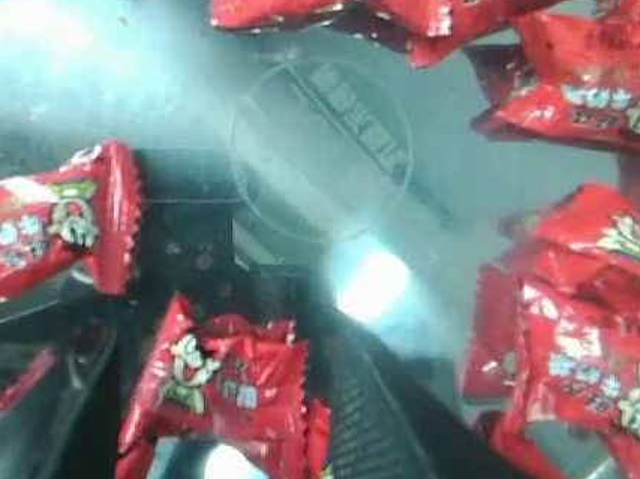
Q1. if the hand moves 0.86 centimetres straight ahead, does it still fall short of the red candy at (x=5, y=234)
Answer in JSON.
A1. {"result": true}

Q2. how much left or right till im lined up with the red candy at (x=5, y=234)
Give it in centimeters. Answer in JSON. Use signs: + is right.
A2. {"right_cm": -4.0}

Q3. Does the hand have to go higher or lower in its camera image to point at the red candy at (x=5, y=234)? Answer in JSON.
A3. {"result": "up"}

